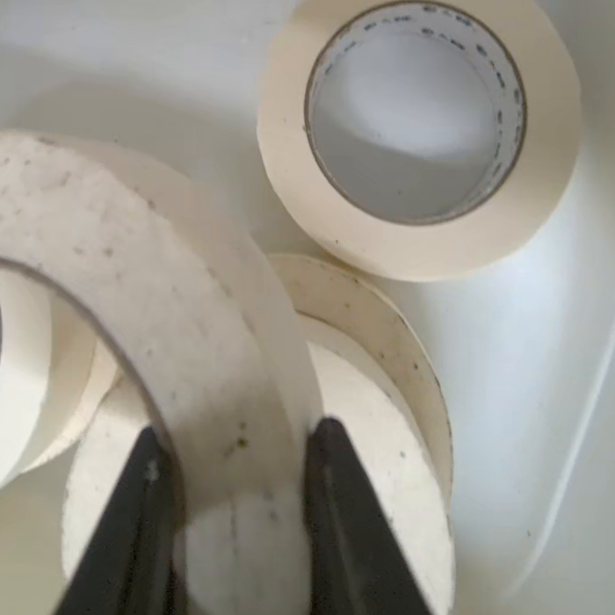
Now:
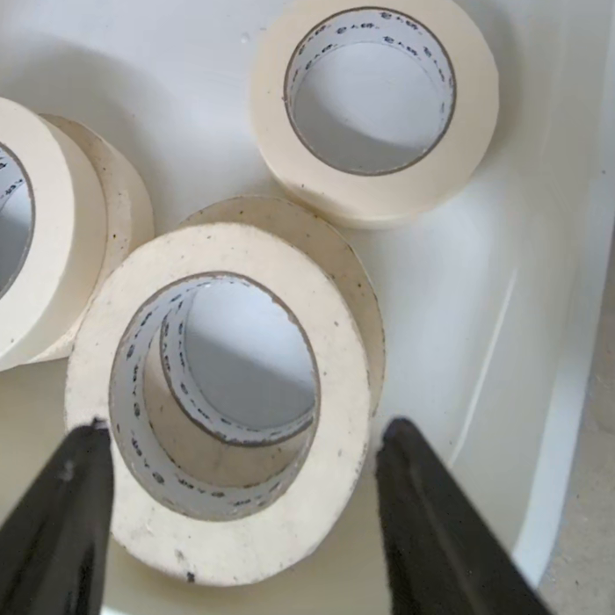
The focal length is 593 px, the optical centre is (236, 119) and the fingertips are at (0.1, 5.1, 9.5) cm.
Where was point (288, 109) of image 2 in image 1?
[311, 140]
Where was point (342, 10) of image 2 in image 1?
[373, 7]
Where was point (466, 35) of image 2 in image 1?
[536, 33]
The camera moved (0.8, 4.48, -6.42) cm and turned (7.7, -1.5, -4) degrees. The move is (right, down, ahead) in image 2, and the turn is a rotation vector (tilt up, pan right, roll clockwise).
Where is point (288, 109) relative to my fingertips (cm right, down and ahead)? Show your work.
Same point in image 1: (311, 140)
Lens distortion: small
With the camera's turn undone = (311, 140) rotated by (-7.7, 1.5, 4) degrees = (324, 227)
Parallax in y = 227 - 109 = 118 px
Pixels from centre = 227 - 119 = 108 px
Depth = (focal length * move down - pixels from centre * move ahead) / parallax = (593 * 4.48 - 108 * (-6.42)) / 118 = (2656.64 - (-693.36)) / 118 = 3350 / 118 = 28.4 cm
Right of the camera = (x - centre x) * depth / focal length = (288 - 236) * 28.4 / 593 = 2.5 cm
Down from the camera = (y - centre y) * depth / focal length = (109 - 119) * 28.4 / 593 = -0.5 cm
From the fingertips = (right, down, depth) - fingertips = (2.5, -0.5, 28.4) - (0.1, 5.1, 9.5) = (2.4, -5.6, 18.9) cm
Between the fingers? no
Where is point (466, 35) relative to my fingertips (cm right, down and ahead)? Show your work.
Same point in image 1: (536, 33)
Lens distortion: small
With the camera's turn undone = (536, 33) rotated by (-7.7, 1.5, 4) degrees = (556, 134)
Parallax in y = 134 - 35 = 99 px
Pixels from centre = 134 - 119 = 15 px
Depth = (focal length * move down - pixels from centre * move ahead) / parallax = (593 * 4.48 - 15 * (-6.42)) / 99 = (2656.64 - (-96.3)) / 99 = 2752.94 / 99 = 27.8 cm
Right of the camera: about 10.8 cm
Down from the camera: about -3.7 cm
From the fingertips = (right, down, depth) - fingertips = (10.8, -3.7, 27.8) - (0.1, 5.1, 9.5) = (10.7, -8.8, 18.3) cm
Between the fingers? no
